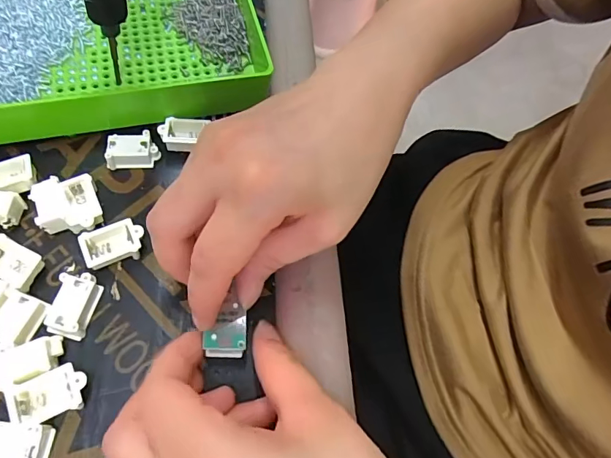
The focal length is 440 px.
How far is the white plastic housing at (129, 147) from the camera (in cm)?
25.2
